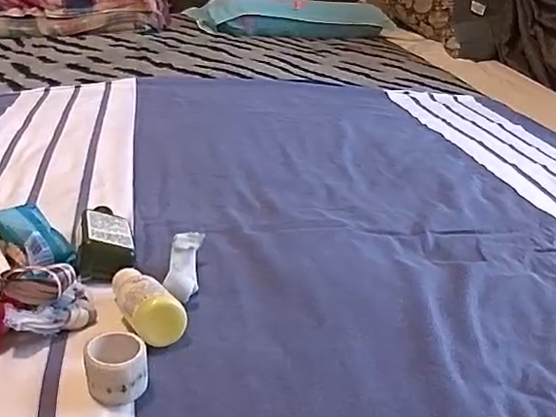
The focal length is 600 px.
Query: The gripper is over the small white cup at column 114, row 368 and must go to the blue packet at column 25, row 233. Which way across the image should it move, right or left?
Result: left
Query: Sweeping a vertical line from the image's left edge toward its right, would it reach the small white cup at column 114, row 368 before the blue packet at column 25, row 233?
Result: no
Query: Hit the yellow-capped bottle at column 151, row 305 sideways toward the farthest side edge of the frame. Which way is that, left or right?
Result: right
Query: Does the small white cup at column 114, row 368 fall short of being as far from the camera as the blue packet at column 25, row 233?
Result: yes
